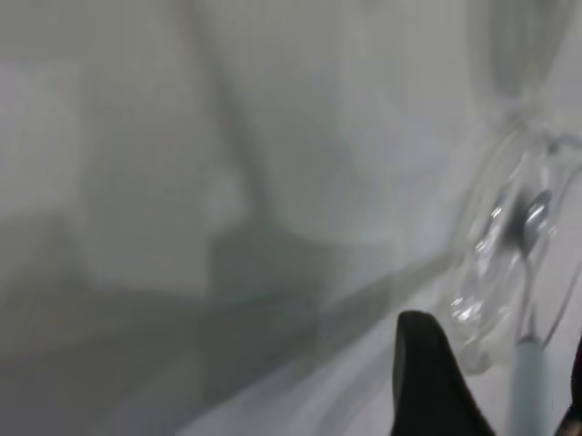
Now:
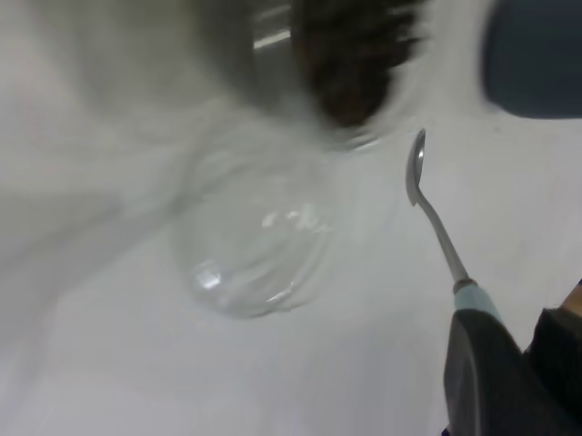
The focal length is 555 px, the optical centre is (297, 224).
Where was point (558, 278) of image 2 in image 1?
out of view
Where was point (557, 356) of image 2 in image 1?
on the gripper
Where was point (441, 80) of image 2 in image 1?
out of view
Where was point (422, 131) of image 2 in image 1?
out of view
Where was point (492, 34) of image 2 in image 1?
out of view
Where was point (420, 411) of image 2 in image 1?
out of view
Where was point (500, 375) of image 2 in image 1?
on the gripper
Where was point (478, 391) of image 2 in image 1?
on the gripper
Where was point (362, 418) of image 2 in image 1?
out of view
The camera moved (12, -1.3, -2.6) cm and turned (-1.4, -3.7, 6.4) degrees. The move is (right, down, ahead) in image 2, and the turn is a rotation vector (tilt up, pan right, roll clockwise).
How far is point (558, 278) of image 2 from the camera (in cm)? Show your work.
Same point in image 1: out of view, so can't triangulate
Depth ~ 68.1 cm
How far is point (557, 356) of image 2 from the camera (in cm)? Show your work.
Same point in image 1: it moves with the camera, so can't triangulate
Depth ~ 10.4 cm
